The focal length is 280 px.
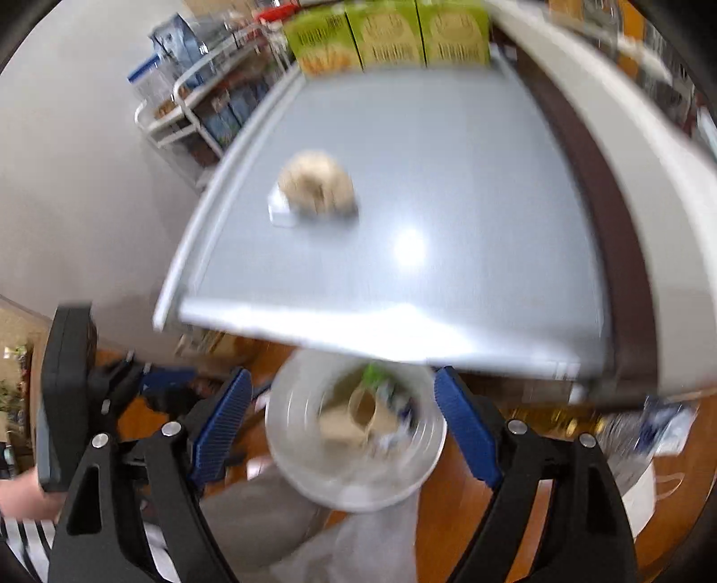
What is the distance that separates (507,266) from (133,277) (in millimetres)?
794

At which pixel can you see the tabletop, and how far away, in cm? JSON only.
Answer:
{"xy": [471, 202], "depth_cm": 19.5}

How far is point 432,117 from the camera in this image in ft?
0.802

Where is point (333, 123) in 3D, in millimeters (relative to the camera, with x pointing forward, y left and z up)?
(281, 14, 215)

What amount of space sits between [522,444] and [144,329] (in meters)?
0.837

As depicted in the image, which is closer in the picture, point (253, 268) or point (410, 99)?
point (253, 268)

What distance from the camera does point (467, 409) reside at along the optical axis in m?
0.082

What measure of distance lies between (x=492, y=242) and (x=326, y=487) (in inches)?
16.38

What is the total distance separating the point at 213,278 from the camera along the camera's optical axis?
240 millimetres

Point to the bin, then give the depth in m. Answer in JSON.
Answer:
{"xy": [359, 431], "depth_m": 0.498}

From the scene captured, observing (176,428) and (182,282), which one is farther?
(182,282)

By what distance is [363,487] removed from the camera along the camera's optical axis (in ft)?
1.247

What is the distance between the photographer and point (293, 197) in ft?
0.685

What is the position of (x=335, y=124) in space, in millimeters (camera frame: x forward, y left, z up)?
(279, 12, 211)

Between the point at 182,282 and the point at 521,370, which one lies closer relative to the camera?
the point at 521,370

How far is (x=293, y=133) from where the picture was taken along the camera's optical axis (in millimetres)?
294

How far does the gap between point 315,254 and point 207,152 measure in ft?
2.370

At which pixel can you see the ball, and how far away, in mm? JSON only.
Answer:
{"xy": [316, 186], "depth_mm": 199}

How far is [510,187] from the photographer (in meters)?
0.190

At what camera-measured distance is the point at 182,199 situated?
2.255 ft
